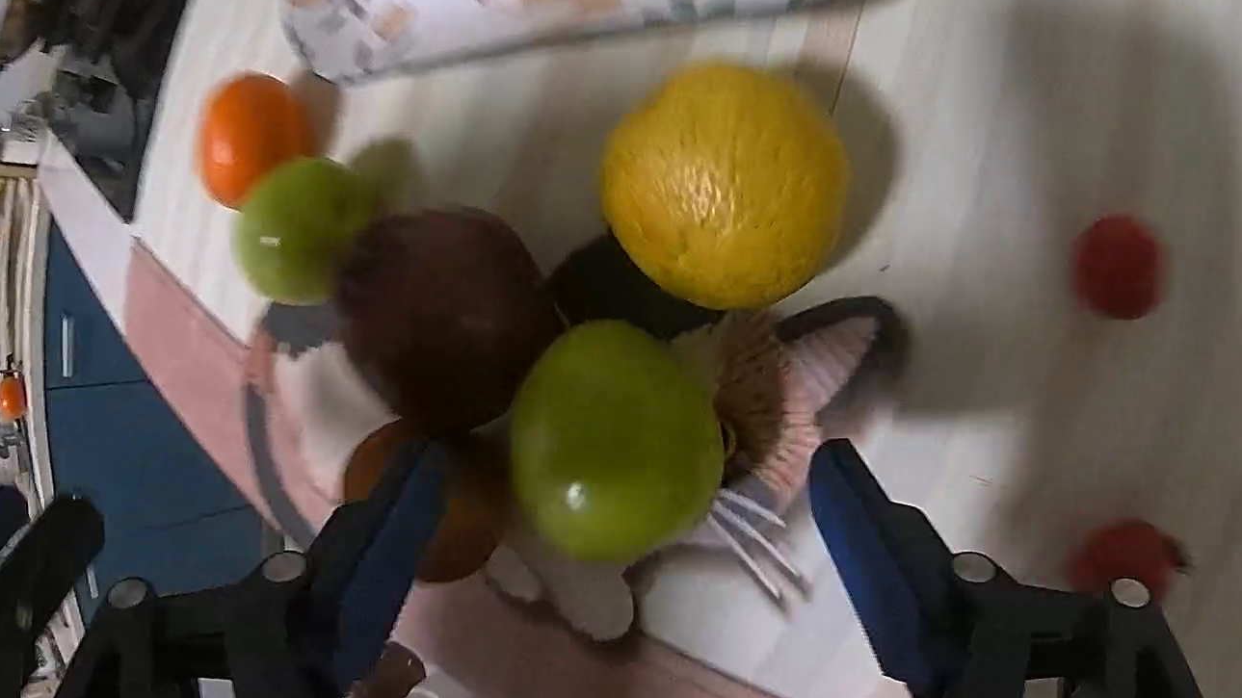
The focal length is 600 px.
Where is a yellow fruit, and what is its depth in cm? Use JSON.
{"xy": [727, 186], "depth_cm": 11.6}
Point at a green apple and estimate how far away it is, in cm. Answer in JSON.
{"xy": [617, 441], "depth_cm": 12.8}
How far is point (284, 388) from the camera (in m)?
0.25
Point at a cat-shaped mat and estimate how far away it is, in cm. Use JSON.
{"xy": [776, 417], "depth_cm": 16.1}
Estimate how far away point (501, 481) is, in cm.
17.6
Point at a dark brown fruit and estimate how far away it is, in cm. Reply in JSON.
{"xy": [448, 321], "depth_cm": 14.2}
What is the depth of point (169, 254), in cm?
31.8
